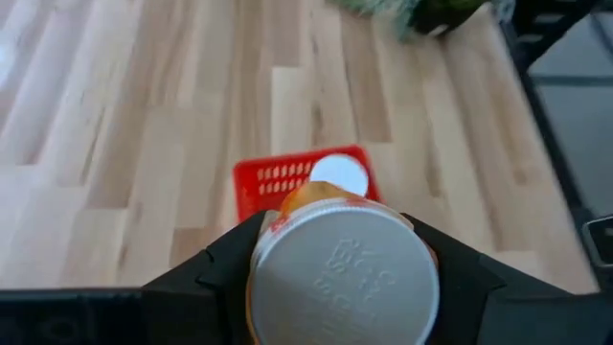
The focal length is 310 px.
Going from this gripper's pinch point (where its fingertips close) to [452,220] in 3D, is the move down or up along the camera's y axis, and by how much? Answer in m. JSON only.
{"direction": "down", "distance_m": 0.027}

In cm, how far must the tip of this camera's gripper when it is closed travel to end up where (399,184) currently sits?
23.0

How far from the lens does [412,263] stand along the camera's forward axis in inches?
2.83

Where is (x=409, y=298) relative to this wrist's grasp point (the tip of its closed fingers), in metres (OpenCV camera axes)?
(0.013, 0.010, -0.037)

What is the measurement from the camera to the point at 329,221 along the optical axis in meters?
0.07

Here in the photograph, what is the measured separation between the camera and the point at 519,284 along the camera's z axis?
0.06m

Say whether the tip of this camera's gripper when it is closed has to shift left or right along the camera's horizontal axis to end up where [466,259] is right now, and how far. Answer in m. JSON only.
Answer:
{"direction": "right", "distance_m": 0.027}

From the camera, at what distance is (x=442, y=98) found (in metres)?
0.38

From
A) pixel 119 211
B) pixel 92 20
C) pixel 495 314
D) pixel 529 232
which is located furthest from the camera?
pixel 92 20

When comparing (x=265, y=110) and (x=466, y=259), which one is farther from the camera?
(x=265, y=110)

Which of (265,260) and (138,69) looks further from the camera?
(138,69)

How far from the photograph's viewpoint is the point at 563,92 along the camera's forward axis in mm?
1482

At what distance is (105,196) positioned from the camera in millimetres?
289

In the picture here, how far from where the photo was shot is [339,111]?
0.35 metres

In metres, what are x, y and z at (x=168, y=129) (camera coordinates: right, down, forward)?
(-0.147, -0.047, 0.323)

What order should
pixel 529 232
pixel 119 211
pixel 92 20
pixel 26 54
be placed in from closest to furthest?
pixel 119 211, pixel 529 232, pixel 26 54, pixel 92 20

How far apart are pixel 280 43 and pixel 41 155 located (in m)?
0.28

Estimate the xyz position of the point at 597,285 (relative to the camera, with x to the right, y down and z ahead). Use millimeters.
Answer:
(281, 107, 299)

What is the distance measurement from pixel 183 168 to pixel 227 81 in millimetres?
114

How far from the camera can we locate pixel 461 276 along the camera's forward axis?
69 mm

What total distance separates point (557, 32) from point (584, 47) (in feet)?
5.01

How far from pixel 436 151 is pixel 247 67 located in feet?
0.78

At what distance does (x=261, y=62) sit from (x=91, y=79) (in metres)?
0.19

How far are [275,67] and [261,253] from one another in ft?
1.09

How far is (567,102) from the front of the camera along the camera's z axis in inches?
57.36

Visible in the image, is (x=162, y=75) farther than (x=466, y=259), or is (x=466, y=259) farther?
(x=162, y=75)

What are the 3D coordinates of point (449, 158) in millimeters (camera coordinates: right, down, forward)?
(156, -18, 341)
